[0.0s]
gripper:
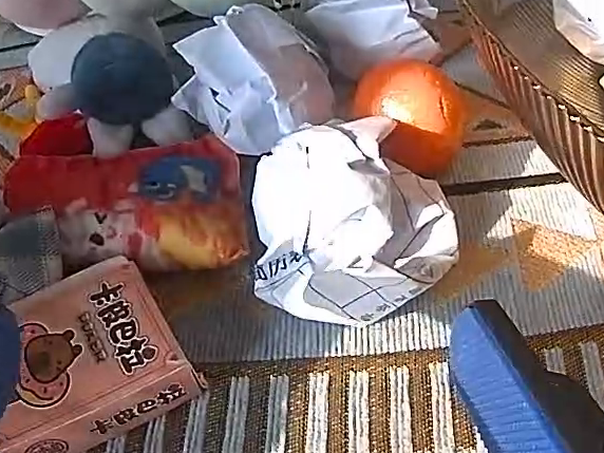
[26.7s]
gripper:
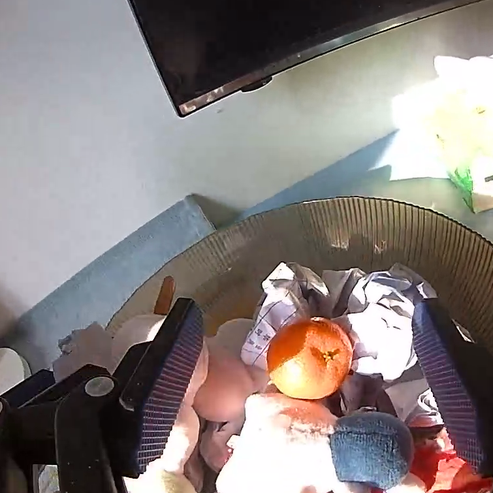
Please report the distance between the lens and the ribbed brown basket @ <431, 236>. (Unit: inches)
10.1 in

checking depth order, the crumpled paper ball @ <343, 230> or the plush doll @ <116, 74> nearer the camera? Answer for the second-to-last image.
the crumpled paper ball

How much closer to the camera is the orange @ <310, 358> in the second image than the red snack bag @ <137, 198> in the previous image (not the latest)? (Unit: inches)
1.3 in

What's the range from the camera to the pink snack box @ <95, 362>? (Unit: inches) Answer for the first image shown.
6.3 in

